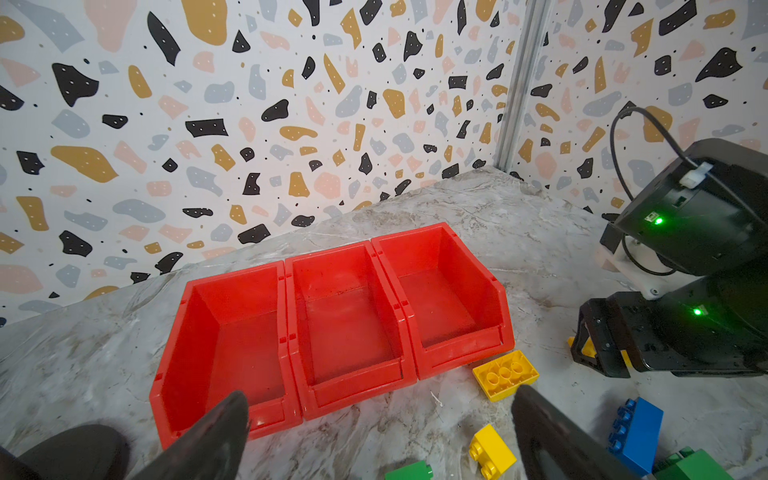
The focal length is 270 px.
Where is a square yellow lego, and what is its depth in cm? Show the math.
Pixel: (508, 372)
Edges: (480, 387), (531, 364)
Size in pixels = √((531 − 480)² + (387 − 364)²) = 56 px
Physical size ≈ 6.4 cm
Distance from the camera = focal length × physical size / size in pixels = 270 × 6.4 / 56 = 30.9 cm
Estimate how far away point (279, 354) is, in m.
0.258
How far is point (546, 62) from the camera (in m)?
0.603
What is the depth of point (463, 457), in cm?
25.9
